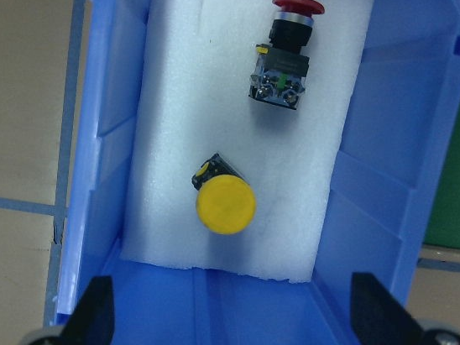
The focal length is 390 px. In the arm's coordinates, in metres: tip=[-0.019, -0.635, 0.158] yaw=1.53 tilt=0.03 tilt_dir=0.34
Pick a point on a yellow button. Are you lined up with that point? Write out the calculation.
Yellow button: at (225, 206)
Spot straight below the gripper: (217, 216)
Error right in the image ≈ 0.005 m
Error up in the image ≈ 0.007 m
Image right, in the arm's axes = (cos(yaw), sin(yaw)) = (cos(1.53), sin(1.53)) = (0.041, 0.999)
Image up, in the arm's axes = (-sin(yaw), cos(yaw)) = (-0.999, 0.041)
Move = error right × image right + error up × image up = 0.005 × (0.041, 0.999) + 0.007 × (-0.999, 0.041) = (-0.007, 0.005) m
New position = tip + move = (-0.019, -0.635) + (-0.007, 0.005) = (-0.026, -0.630) m
Length of the move = √((-0.007)² + 0.005²) = 0.009 m
Lined up (within 0.02 m)? 0.009 < 0.02, so yes
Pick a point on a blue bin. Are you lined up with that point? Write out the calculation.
Blue bin: at (96, 152)
Spot straight below the gripper: (217, 216)
Error right in the image ≈ -0.067 m
Error up in the image ≈ 0.047 m
Image right, in the arm's axes = (cos(yaw), sin(yaw)) = (cos(1.53), sin(1.53)) = (0.041, 0.999)
Image up, in the arm's axes = (-sin(yaw), cos(yaw)) = (-0.999, 0.041)
Move = error right × image right + error up × image up = -0.067 × (0.041, 0.999) + 0.047 × (-0.999, 0.041) = (-0.050, -0.065) m
New position = tip + move = (-0.019, -0.635) + (-0.050, -0.065) = (-0.069, -0.700) m
Length of the move = √((-0.050)² + (-0.065)²) = 0.082 m
Lined up (within 0.02 m)? 0.082 ≥ 0.02, so no
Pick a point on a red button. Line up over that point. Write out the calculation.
Red button: at (287, 51)
Spot straight below the gripper: (217, 216)
Error right in the image ≈ 0.054 m
Error up in the image ≈ 0.105 m
Image right, in the arm's axes = (cos(yaw), sin(yaw)) = (cos(1.53), sin(1.53)) = (0.041, 0.999)
Image up, in the arm's axes = (-sin(yaw), cos(yaw)) = (-0.999, 0.041)
Move = error right × image right + error up × image up = 0.054 × (0.041, 0.999) + 0.105 × (-0.999, 0.041) = (-0.103, 0.058) m
New position = tip + move = (-0.019, -0.635) + (-0.103, 0.058) = (-0.122, -0.577) m
Length of the move = √((-0.103)² + 0.058²) = 0.118 m
Lined up already (within 0.02 m)? 0.118 ≥ 0.02, so no
